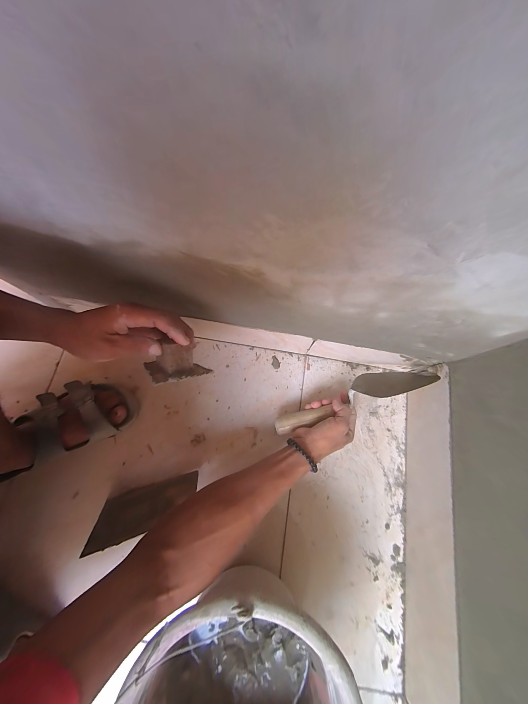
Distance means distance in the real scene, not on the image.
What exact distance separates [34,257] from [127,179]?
23.9cm

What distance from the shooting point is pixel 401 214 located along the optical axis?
0.154m

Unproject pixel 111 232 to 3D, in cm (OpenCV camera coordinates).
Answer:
(-14.4, -11.3, 22.0)

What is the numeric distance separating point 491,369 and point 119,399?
0.586 meters

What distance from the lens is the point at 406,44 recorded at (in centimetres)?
8.8

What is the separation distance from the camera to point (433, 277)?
203 mm

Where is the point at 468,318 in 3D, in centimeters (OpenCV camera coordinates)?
(22.2, -3.6, 25.3)

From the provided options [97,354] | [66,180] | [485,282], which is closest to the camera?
[66,180]

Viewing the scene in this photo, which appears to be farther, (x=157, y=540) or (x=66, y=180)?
(x=157, y=540)

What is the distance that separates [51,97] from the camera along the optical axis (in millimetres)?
125

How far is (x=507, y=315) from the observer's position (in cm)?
23.6

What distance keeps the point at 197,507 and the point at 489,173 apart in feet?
1.314

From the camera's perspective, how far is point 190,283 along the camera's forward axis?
29.0 centimetres

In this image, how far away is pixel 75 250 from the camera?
0.260 metres

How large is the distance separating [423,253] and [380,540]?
18.01 inches

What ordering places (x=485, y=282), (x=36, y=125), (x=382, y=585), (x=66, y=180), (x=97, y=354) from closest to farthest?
(x=36, y=125)
(x=66, y=180)
(x=485, y=282)
(x=97, y=354)
(x=382, y=585)

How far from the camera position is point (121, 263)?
0.889 ft

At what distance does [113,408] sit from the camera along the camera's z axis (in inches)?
16.93

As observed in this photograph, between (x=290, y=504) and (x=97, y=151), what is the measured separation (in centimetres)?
50.2

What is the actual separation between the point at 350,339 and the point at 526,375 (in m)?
0.195

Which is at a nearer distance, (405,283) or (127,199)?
(127,199)

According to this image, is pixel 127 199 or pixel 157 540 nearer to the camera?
pixel 127 199

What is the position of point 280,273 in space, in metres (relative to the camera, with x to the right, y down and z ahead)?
(0.016, -0.079, 0.236)
